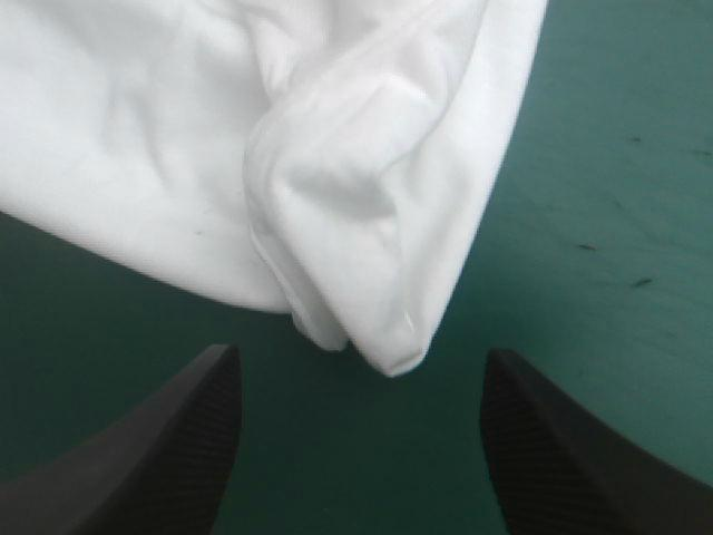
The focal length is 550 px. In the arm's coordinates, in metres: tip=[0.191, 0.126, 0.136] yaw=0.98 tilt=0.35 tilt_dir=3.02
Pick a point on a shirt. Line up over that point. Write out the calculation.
Shirt: pixel (380, 279)
Spot straight below the gripper: (378, 352)
Offset right in the picture ≈ 0.000 m
Offset up in the picture ≈ 0.020 m
Picture right, in the arm's axes = (cos(yaw), sin(yaw)) = (cos(0.98), sin(0.98)) = (0.557, 0.830)
Picture up, in the arm's axes = (-sin(yaw), cos(yaw)) = (-0.830, 0.557)
Move = offset right · picture right + offset up · picture up = 0.000 · (0.557, 0.830) + 0.020 · (-0.830, 0.557) = (-0.017, 0.011) m
Goal = tip + move = (0.191, 0.126) + (-0.017, 0.011) = (0.174, 0.137) m
Length of the move = √((-0.017)² + 0.011²) = 0.02025 m
Already lined up (within 0.02 m)? 0.02025 ≥ 0.02, so no
